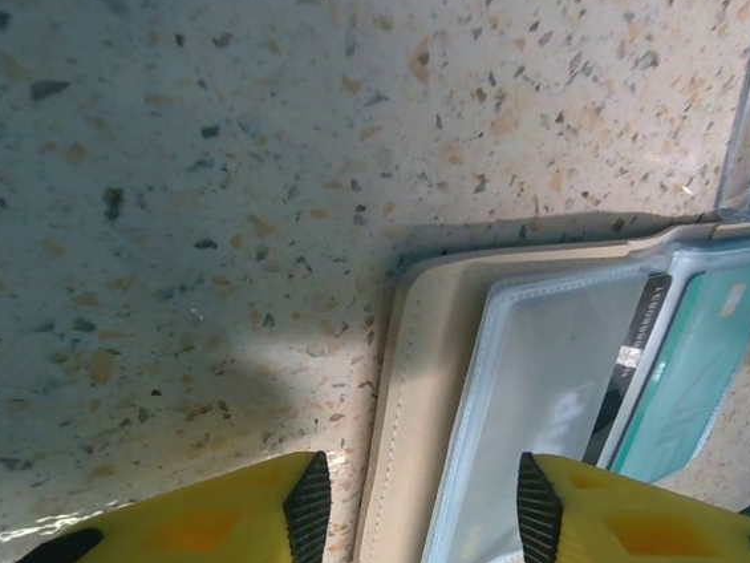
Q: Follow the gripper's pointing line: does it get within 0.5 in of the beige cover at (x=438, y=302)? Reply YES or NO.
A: NO.
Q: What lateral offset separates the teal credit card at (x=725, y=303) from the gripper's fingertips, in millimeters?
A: 87 mm to the right, roughly.
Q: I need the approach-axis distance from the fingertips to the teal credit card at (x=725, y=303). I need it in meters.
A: About 0.064 m, forward only.
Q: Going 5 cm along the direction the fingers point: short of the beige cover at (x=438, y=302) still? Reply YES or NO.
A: NO.
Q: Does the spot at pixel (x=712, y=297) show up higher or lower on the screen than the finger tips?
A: In the image, the spot at pixel (x=712, y=297) appears higher than the finger tips.
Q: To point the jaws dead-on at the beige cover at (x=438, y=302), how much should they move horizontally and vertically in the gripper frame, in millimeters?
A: Go 3 mm to the right and 25 mm up.
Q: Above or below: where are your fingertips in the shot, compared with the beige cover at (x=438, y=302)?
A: The fingertips appear below the beige cover at (x=438, y=302) in the shot.
